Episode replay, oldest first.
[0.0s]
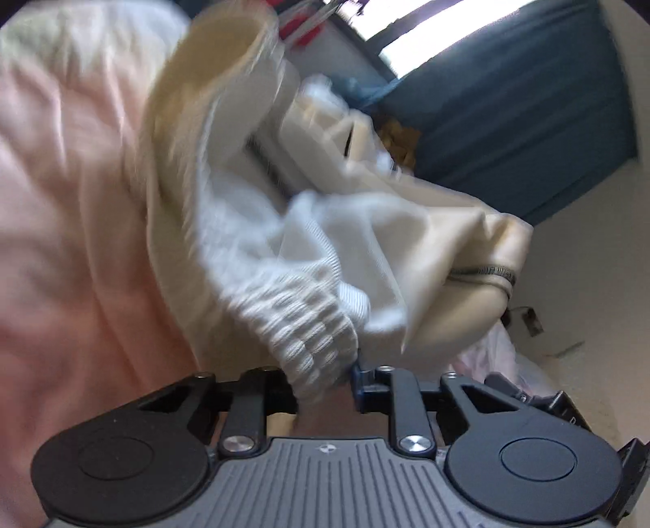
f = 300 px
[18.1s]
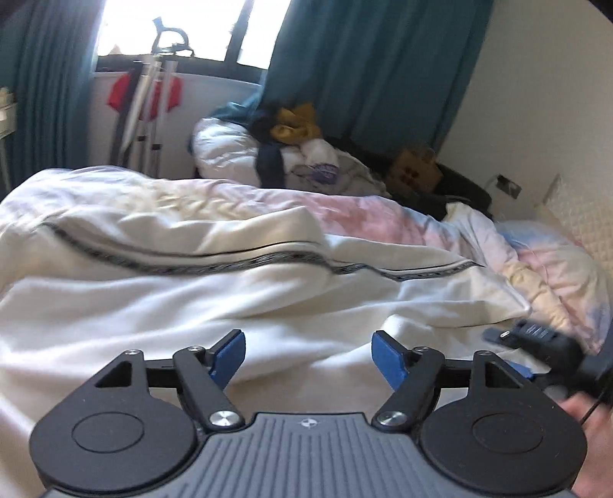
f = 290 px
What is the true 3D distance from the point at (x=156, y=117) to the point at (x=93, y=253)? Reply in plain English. The actual distance between the point at (x=156, y=117) and the point at (x=93, y=253) is close to 3.5 feet.
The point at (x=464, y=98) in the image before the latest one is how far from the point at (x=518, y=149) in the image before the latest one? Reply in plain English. The actual distance between the point at (x=518, y=149) in the image before the latest one and the point at (x=464, y=98) in the image before the latest one is close to 1.7 feet.
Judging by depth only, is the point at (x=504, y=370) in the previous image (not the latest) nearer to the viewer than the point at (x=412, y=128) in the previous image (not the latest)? Yep.
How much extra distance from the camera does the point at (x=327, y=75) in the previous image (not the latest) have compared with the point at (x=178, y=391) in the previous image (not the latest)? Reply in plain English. The distance from the camera to the point at (x=327, y=75) in the previous image (not the latest) minus the distance to the point at (x=178, y=391) in the previous image (not the latest) comes out to 3.7 feet.
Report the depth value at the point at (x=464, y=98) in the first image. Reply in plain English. The camera sees the point at (x=464, y=98) in the first image at a depth of 4.0 feet.
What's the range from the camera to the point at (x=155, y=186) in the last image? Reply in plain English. The depth of the point at (x=155, y=186) in the last image is 1.5 feet.
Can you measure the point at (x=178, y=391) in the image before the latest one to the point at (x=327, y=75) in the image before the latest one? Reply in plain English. The point at (x=178, y=391) in the image before the latest one and the point at (x=327, y=75) in the image before the latest one sit about 5.0 feet from each other.
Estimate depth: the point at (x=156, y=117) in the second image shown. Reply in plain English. From where the picture was taken, the point at (x=156, y=117) in the second image shown is about 3.3 feet away.
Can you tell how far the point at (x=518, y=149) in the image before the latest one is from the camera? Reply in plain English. The distance from the camera to the point at (x=518, y=149) in the image before the latest one comes out to 4.7 feet.
